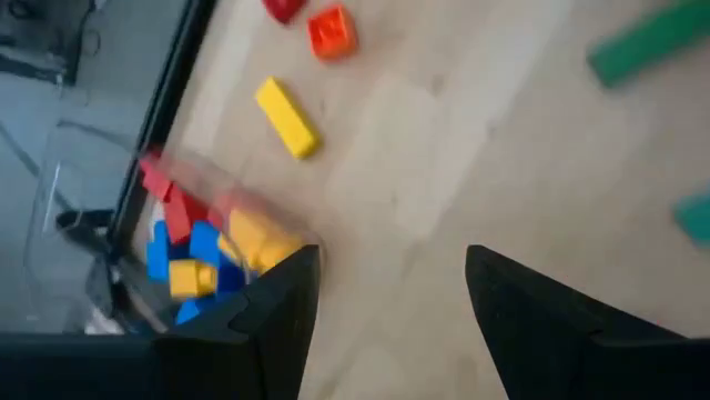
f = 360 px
Operator: From the camera's view, to which side is the gripper displaced from the yellow block at (296, 131), left or right?
Robot: right
Operator: Do you agree or disagree: the gripper isn't to the right of the small blue block at (205, 235) in the wrist camera image.
Robot: disagree
